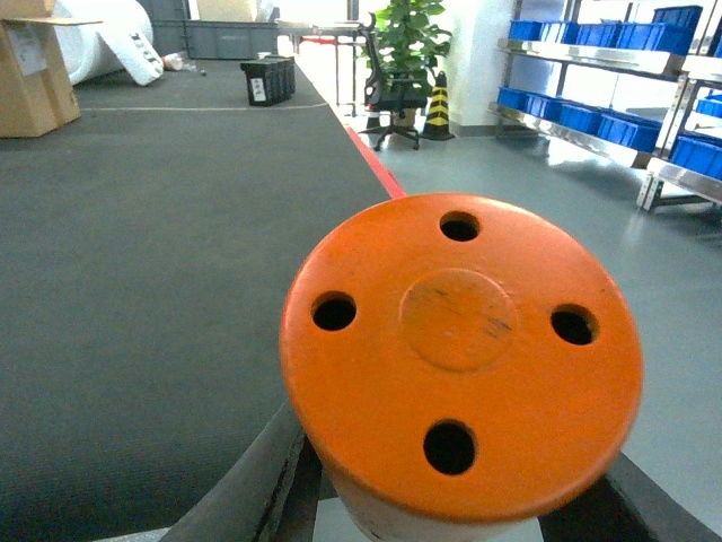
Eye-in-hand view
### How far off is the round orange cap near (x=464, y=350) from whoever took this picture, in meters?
approximately 0.067 m

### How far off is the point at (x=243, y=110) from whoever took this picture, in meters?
approximately 1.458 m

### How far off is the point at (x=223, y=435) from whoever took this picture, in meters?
approximately 0.360 m

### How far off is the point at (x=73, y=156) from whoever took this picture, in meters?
approximately 0.976 m

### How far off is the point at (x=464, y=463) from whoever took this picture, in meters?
approximately 0.068 m

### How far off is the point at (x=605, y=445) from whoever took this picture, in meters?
approximately 0.064 m

